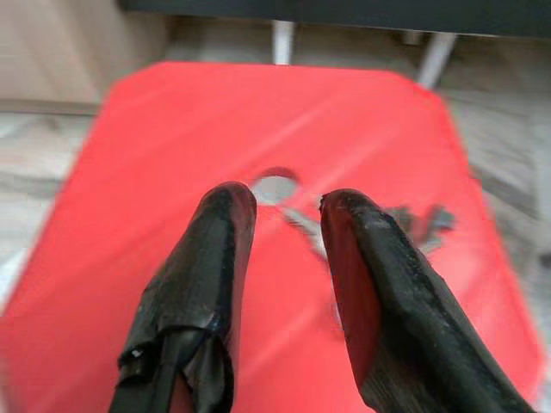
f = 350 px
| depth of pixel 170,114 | 23.7 cm |
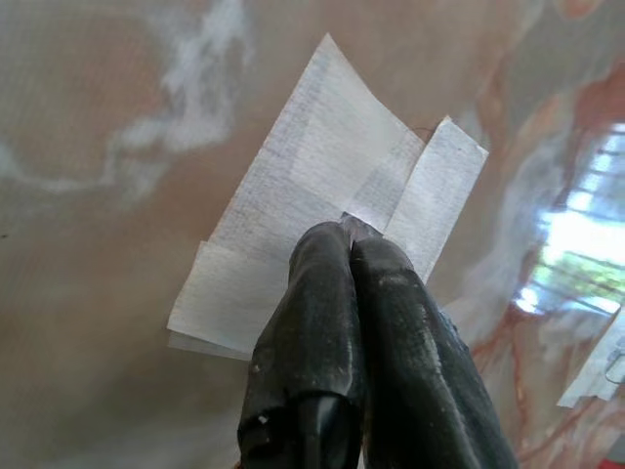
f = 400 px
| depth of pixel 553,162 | 16.5 cm |
